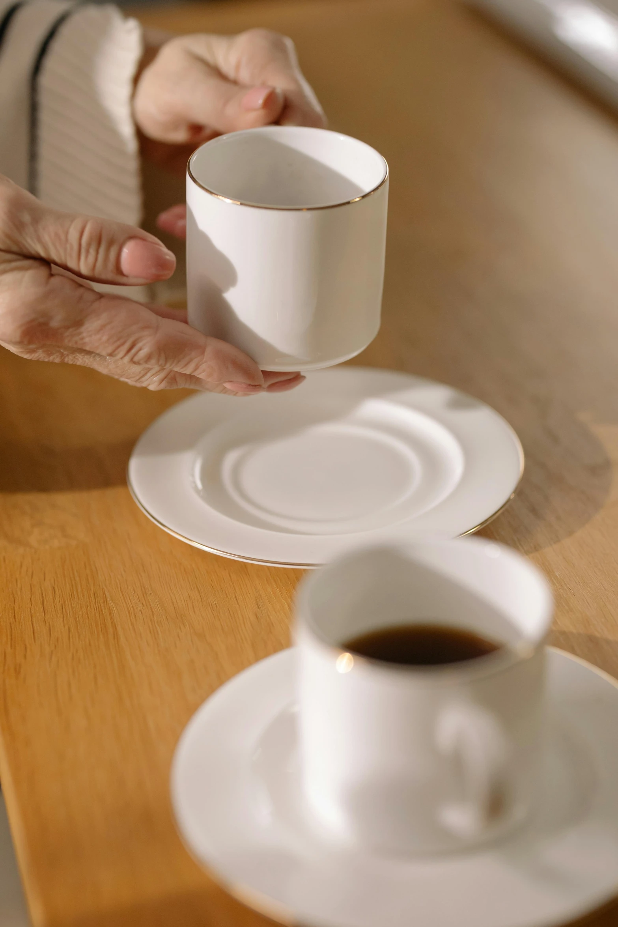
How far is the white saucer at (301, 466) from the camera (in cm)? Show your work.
Endpoints: (139, 506), (512, 429)
Physical size ≈ 14.7 cm
Size in the image = √((512 - 139)² + (506 - 429)²) = 381 px
Focal length ≈ 2320 px
Distance from the camera = focal length · physical size / size in the image = 2320 · 14.7 / 381 = 89.5 cm
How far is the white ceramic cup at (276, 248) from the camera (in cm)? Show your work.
Endpoints: (287, 127), (287, 372)
Physical size ≈ 8.8 cm
Size in the image = 372 - 127 = 245 px
Distance from the camera = focal length · physical size / size in the image = 2320 · 8.8 / 245 = 83.3 cm
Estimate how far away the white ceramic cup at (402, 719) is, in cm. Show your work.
Endpoints: (421, 540), (421, 856)
Physical size ≈ 9.8 cm
Size in the image = 856 - 540 = 316 px
Distance from the camera = focal length · physical size / size in the image = 2320 · 9.8 / 316 = 71.9 cm
